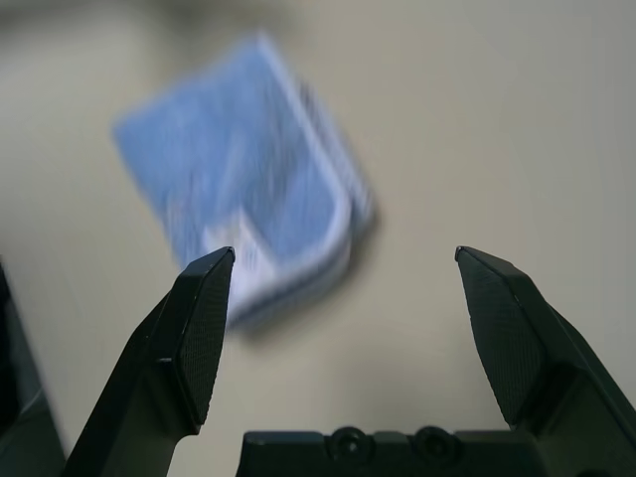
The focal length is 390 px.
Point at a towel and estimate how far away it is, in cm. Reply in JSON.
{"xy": [242, 213], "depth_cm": 25.6}
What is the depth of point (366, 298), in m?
0.246
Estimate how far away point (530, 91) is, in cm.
26.9
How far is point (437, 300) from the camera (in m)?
0.241
